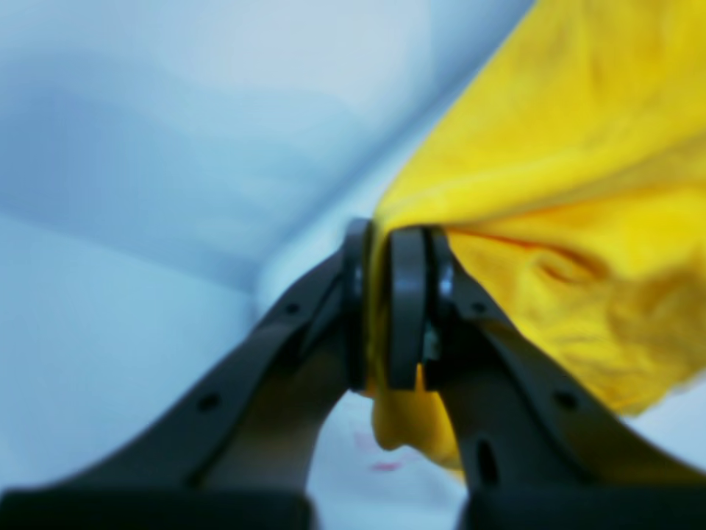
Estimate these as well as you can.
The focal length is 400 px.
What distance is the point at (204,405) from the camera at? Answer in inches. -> About 2.5 inches
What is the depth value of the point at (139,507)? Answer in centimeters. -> About 4.1 centimeters
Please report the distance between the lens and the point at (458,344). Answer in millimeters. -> About 85 millimeters
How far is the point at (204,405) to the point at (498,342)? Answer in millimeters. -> About 51 millimeters
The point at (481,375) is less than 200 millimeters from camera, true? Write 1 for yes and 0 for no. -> 1
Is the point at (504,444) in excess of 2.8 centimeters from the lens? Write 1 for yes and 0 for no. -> 1
